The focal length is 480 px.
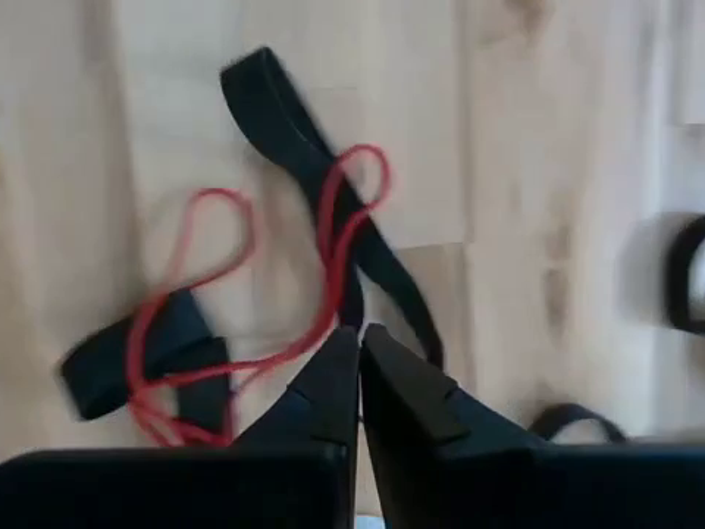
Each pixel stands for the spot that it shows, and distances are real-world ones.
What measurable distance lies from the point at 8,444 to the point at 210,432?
0.078 m

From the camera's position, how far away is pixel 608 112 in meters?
0.207

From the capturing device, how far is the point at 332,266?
0.188m

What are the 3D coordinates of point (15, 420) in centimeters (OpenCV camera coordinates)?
(-12.7, 5.9, 17.0)

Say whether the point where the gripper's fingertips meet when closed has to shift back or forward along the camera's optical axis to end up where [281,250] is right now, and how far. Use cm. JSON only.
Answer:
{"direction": "forward", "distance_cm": 7.4}

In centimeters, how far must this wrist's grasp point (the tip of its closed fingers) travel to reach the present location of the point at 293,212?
8.7

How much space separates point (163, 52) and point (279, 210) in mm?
69

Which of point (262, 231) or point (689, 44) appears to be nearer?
point (262, 231)

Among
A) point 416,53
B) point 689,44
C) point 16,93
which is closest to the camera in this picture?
point 16,93

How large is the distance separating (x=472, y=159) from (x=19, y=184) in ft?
0.557

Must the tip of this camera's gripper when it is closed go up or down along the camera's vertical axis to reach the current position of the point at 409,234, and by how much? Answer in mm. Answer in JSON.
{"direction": "up", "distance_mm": 31}

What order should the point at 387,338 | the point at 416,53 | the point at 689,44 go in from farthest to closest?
the point at 689,44 > the point at 416,53 > the point at 387,338

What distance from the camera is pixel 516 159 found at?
20.0 centimetres

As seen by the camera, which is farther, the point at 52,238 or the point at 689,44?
the point at 689,44

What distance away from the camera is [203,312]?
176 mm

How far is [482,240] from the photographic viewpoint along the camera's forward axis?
0.664 ft

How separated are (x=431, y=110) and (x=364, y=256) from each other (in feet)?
0.205

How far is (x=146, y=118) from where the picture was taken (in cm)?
16.6

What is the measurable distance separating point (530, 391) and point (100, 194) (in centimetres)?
19.6

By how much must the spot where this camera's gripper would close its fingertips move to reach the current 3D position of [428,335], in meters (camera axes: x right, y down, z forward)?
(0.029, 0.011, 0.093)

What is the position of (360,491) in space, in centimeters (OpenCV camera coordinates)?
(0.3, 9.8, 20.6)

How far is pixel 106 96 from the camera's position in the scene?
162 mm

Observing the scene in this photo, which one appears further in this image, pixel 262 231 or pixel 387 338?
pixel 262 231

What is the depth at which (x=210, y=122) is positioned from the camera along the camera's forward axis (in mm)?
171

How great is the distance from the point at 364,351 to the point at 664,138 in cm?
19.6

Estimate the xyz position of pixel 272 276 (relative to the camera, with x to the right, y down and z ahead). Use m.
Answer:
(-0.031, 0.005, 0.184)

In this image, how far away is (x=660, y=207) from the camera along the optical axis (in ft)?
0.720
